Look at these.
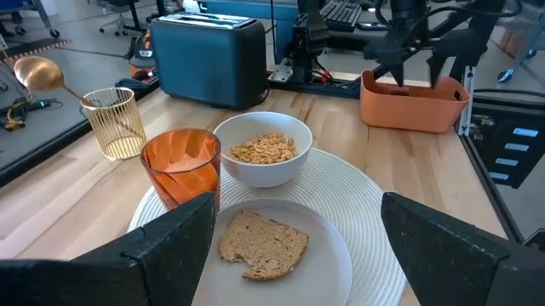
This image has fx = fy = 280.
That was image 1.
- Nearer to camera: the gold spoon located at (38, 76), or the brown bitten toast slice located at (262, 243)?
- The brown bitten toast slice
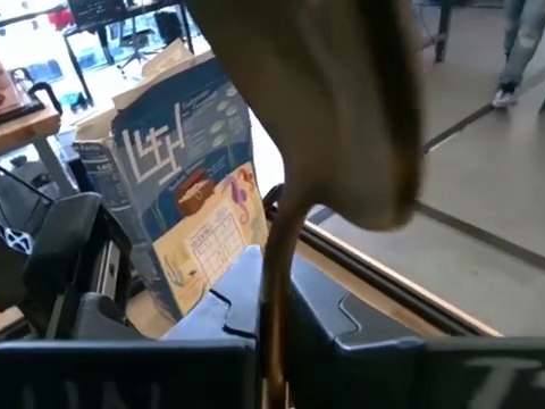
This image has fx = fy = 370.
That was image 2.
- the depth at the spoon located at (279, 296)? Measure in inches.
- 3.2 inches
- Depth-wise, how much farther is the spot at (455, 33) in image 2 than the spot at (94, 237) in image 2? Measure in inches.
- 141.0 inches
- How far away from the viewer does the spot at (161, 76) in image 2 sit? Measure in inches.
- 13.3 inches
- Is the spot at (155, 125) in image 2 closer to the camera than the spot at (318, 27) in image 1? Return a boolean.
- True
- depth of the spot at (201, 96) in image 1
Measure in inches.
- 24.8 inches
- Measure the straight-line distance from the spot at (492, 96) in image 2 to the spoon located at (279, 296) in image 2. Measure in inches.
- 120.3 inches
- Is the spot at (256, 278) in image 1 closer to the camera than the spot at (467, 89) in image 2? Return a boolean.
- True
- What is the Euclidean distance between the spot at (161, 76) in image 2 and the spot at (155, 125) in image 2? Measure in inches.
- 1.9 inches
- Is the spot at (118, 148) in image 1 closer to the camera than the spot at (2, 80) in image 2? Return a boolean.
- True
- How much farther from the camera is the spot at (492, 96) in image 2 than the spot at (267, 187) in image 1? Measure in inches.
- 87.3 inches
